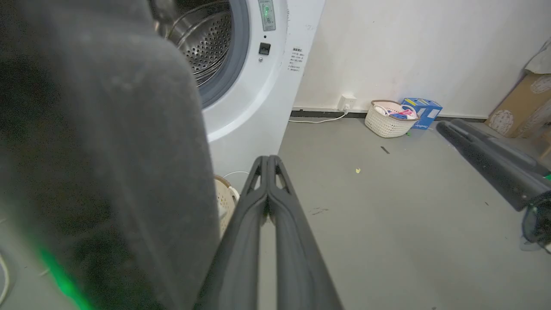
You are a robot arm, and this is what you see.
Depth of the point at (433, 224) from the viewer?
[a] 82.6 cm [b] 174.5 cm

a

which of the point at (46, 297) and the blue box at pixel (422, 111) does the camera see from farther away
[a] the point at (46, 297) [b] the blue box at pixel (422, 111)

b

How far back from the lens is the point at (384, 16)?
[a] 101.8 cm [b] 191.5 cm [c] 677.6 cm [d] 360.2 cm

a

Which sits in front relative to the camera, the point at (404, 251) or the point at (326, 147)?
[a] the point at (326, 147) [b] the point at (404, 251)

b

depth from camera for the point at (279, 121)
[a] 108.0 cm [b] 53.6 cm [c] 26.6 cm

b

The point at (279, 121) to the blue box at pixel (422, 111), how far?
[a] 224.7 cm [b] 372.1 cm [c] 135.7 cm

c

From the camera, how far is the point at (215, 85)?
[a] 44.9 cm [b] 20.8 cm

a

